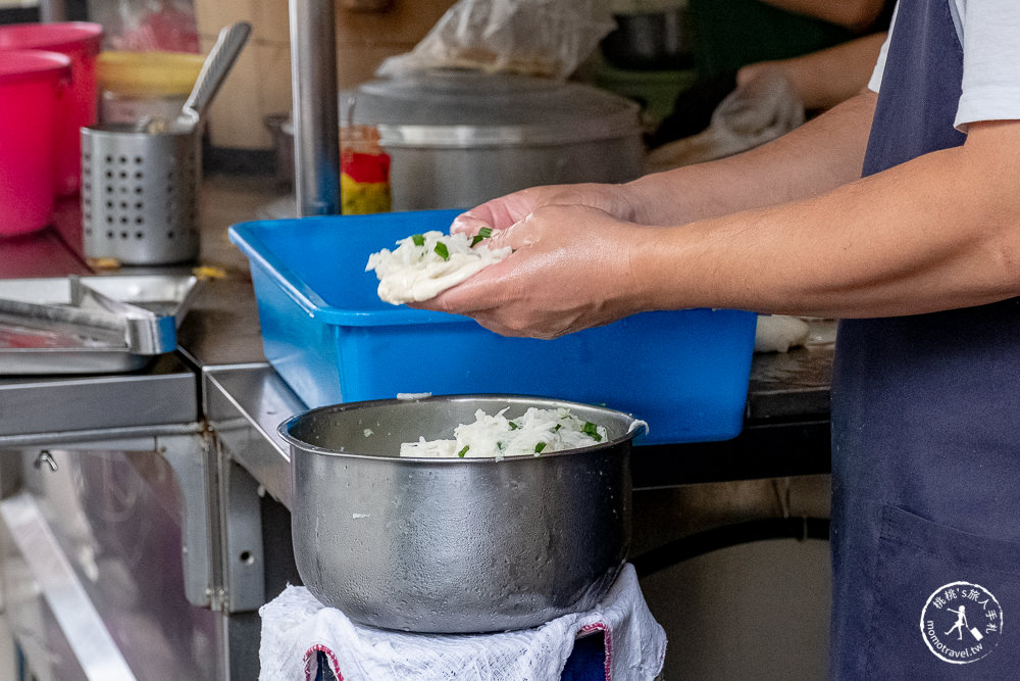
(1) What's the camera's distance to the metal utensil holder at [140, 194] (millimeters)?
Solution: 2085 mm
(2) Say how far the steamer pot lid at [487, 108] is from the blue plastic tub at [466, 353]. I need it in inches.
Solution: 24.6 in
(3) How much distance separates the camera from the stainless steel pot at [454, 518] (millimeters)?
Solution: 1296 mm
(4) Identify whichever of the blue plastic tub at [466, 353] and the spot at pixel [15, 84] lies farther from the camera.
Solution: the spot at pixel [15, 84]
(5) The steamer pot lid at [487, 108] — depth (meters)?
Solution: 2.089 m
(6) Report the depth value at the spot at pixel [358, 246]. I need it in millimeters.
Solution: 1764 mm
